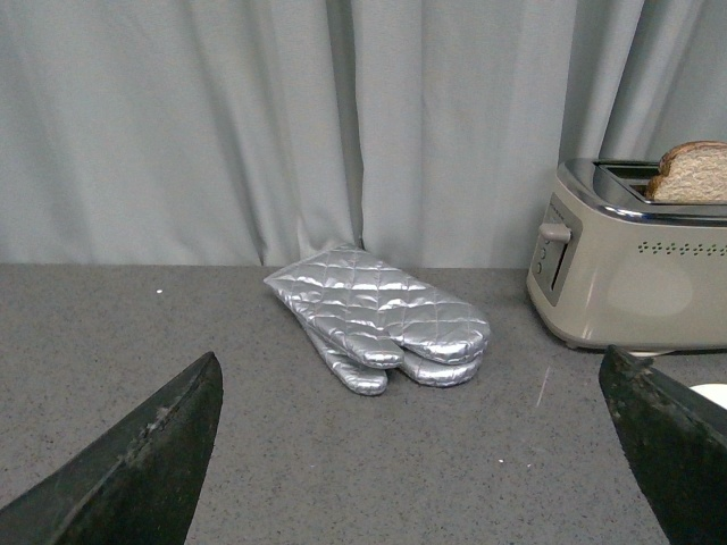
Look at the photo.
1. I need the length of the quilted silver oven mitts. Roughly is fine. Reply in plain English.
11 in, roughly.
